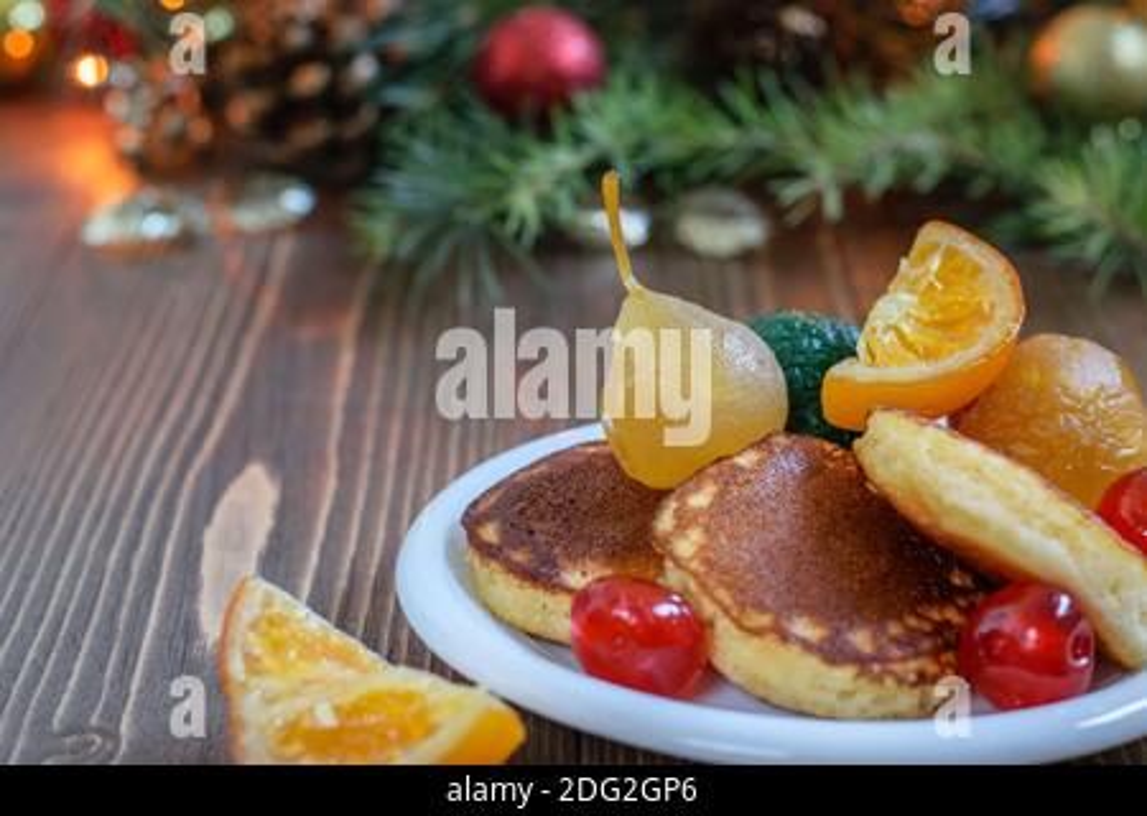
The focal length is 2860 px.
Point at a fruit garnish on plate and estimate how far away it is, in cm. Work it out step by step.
Position in the image: (674, 368)
Endpoints: (602, 179), (714, 460)
Span in the image = sqrt((714 - 602)^2 + (460 - 179)^2) = 302 px
Physical span: about 6.3 cm
Depth = focal length * physical span / span in the image = 2860 * 6.3 / 302 = 59.7 cm
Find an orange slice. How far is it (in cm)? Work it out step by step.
Position in the image: (342, 697)
Endpoints: (220, 654), (513, 750)
Span in the image = sqrt((513 - 220)^2 + (750 - 654)^2) = 308 px
Physical span: about 5.9 cm
Depth = focal length * physical span / span in the image = 2860 * 5.9 / 308 = 54.8 cm
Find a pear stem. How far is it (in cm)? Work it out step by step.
Position in the image: (618, 228)
Endpoints: (607, 172), (628, 289)
Span in the image = sqrt((628 - 607)^2 + (289 - 172)^2) = 119 px
Physical span: about 2.5 cm
Depth = focal length * physical span / span in the image = 2860 * 2.5 / 119 = 60.1 cm
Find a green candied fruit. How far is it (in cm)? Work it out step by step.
Position in the image: (809, 363)
Endpoints: (799, 312), (822, 437)
Span in the image = sqrt((822 - 799)^2 + (437 - 312)^2) = 127 px
Physical span: about 2.8 cm
Depth = focal length * physical span / span in the image = 2860 * 2.8 / 127 = 63.1 cm
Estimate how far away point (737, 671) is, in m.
0.553
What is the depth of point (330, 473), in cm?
73.5
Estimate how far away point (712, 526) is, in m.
0.570
